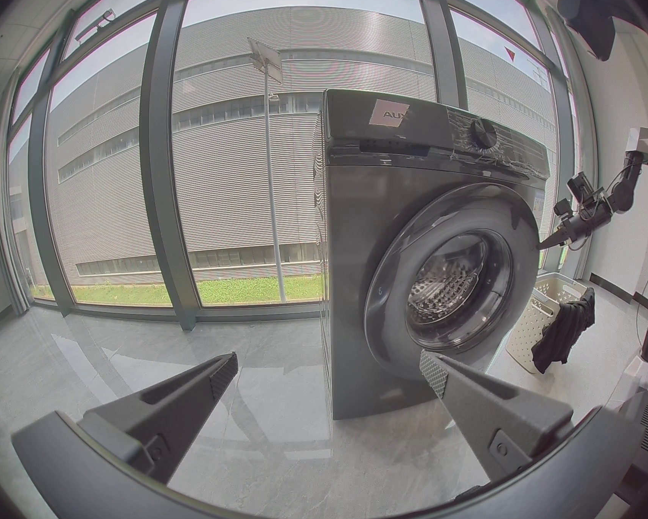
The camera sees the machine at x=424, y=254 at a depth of 31.7cm.
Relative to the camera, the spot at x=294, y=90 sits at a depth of 72.8cm.
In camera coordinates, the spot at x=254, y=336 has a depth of 93.1cm.
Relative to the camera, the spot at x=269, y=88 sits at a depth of 71.5cm.
